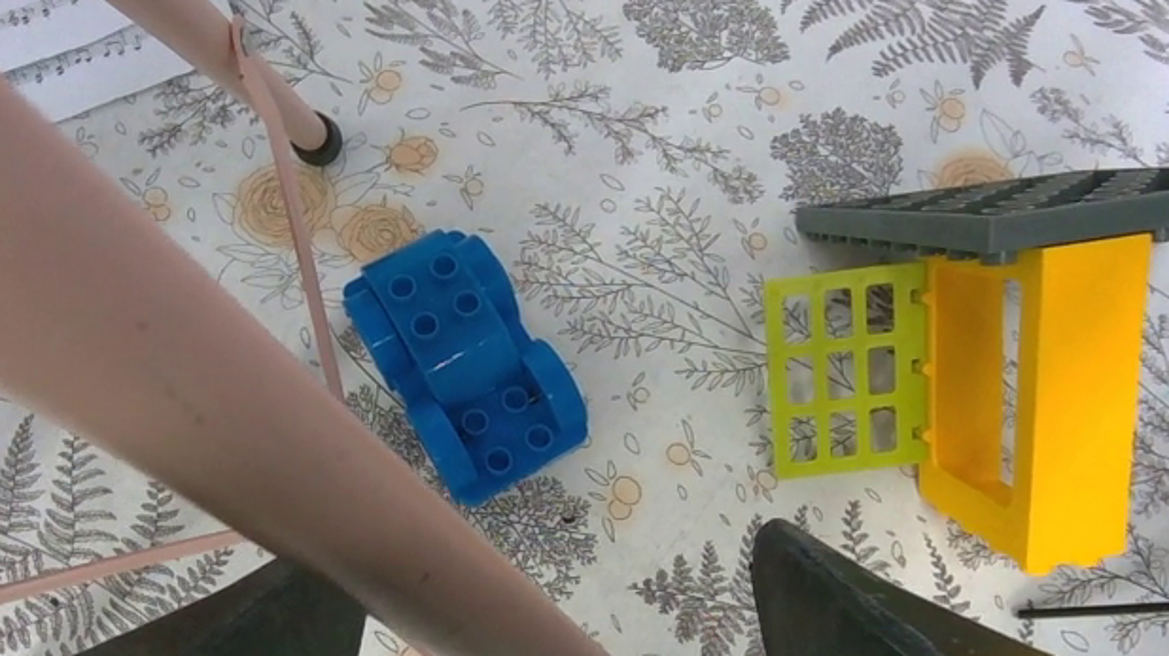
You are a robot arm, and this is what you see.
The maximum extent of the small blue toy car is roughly 9 centimeters.
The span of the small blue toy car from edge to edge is 5 centimeters.
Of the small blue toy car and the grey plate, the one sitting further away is the small blue toy car.
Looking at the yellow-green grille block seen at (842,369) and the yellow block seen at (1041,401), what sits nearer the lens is the yellow block.
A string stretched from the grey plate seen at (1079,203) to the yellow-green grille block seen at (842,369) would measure 9 centimeters.
